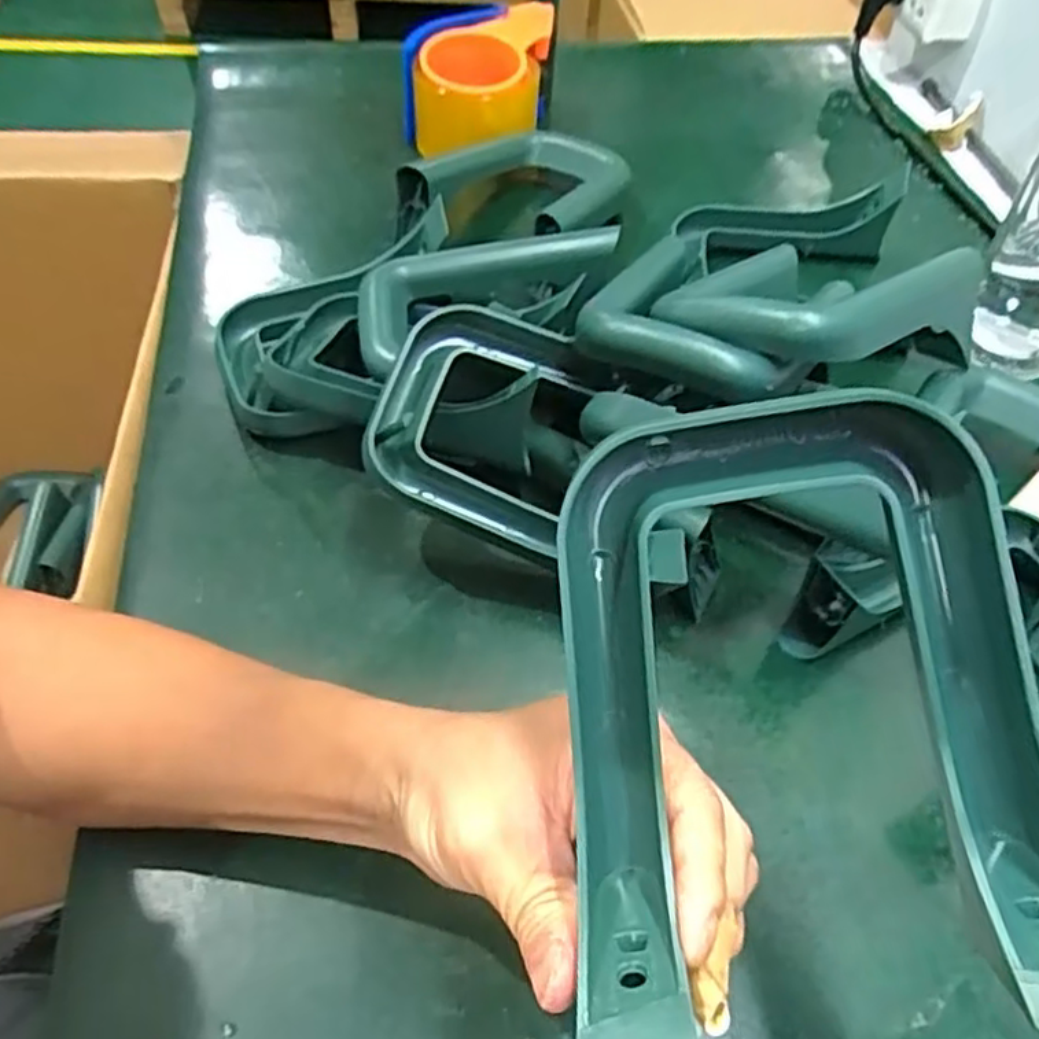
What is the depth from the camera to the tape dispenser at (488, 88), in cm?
65.5
